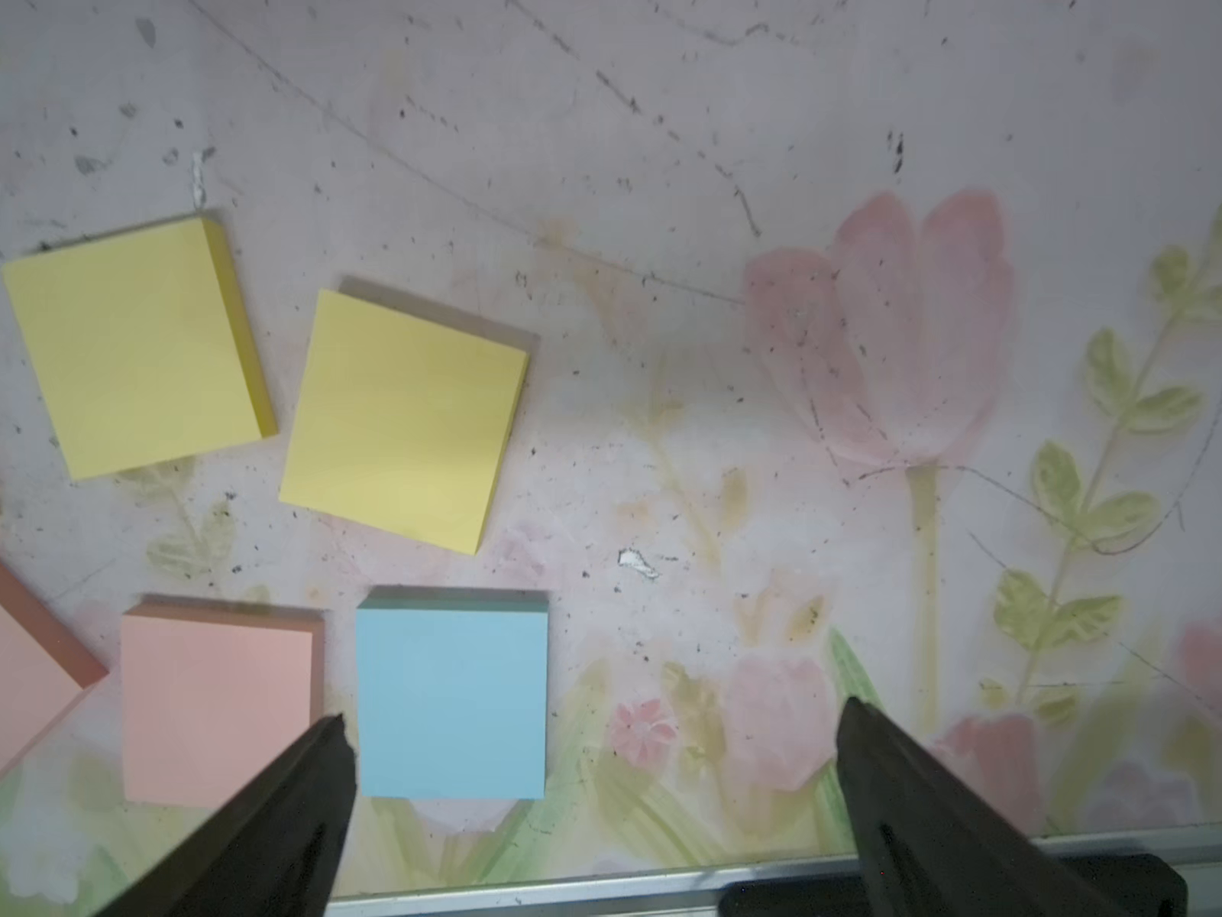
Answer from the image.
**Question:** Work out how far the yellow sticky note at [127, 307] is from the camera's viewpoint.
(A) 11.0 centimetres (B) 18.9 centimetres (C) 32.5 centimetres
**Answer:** (B)

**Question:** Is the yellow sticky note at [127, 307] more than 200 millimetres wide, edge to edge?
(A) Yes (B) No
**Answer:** (B)

